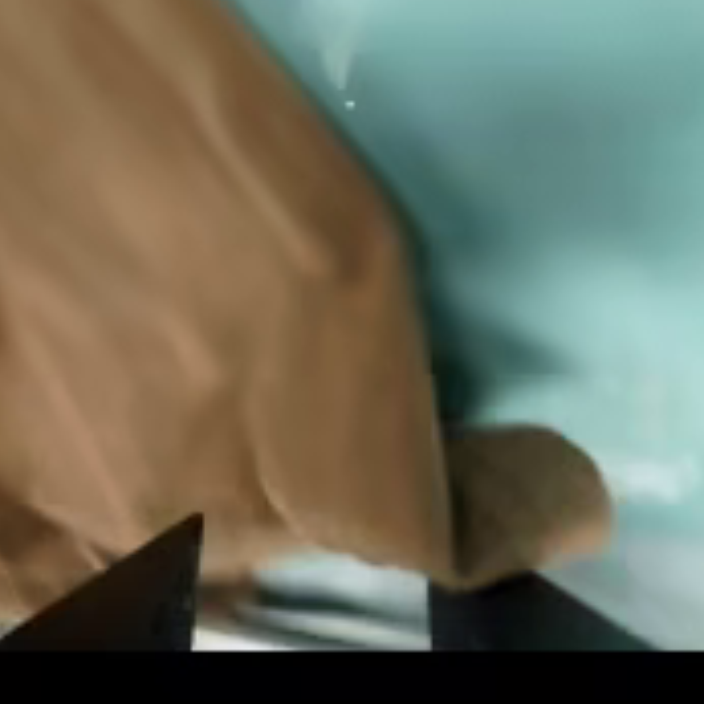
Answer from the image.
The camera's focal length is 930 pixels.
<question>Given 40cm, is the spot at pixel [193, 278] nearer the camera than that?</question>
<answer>Yes</answer>
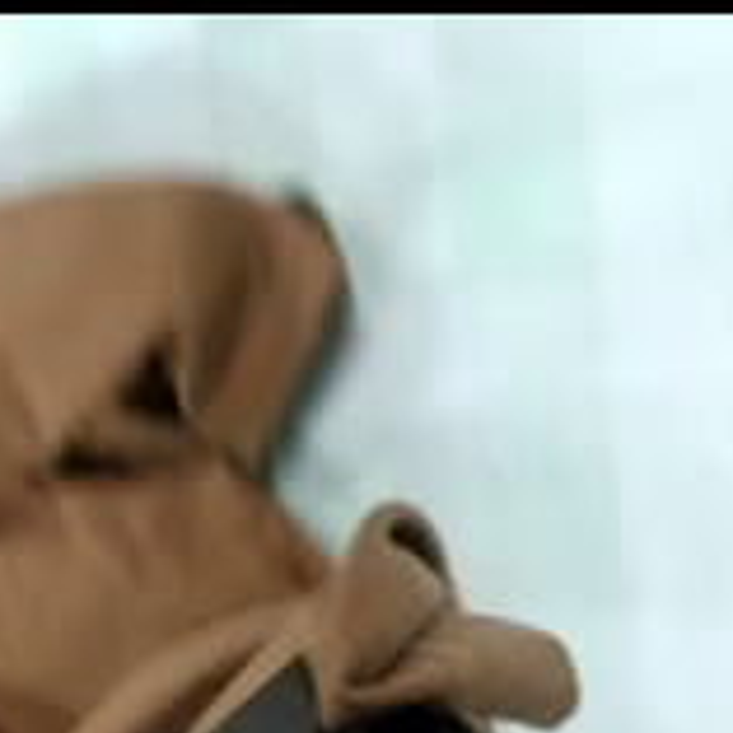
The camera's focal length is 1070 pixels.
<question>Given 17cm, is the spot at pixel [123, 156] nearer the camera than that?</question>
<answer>No</answer>
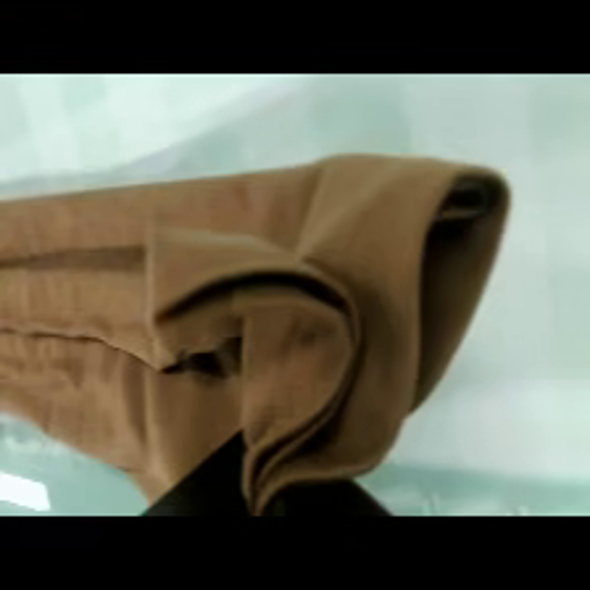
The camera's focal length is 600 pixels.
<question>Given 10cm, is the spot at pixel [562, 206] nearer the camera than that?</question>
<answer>No</answer>
